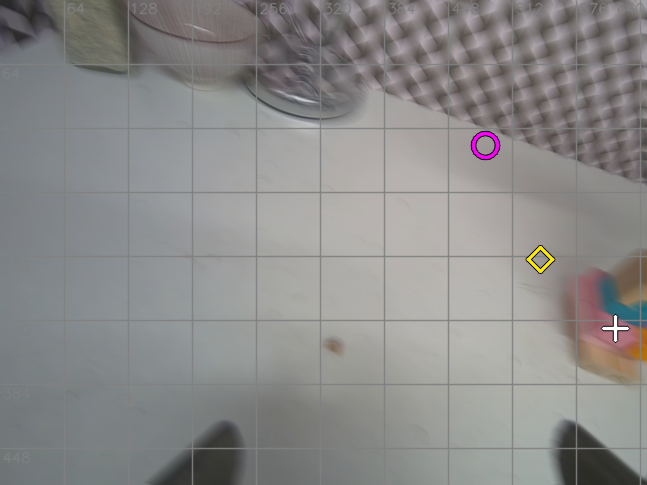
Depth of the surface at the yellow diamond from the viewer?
~299mm
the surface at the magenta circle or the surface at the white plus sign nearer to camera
The surface at the white plus sign
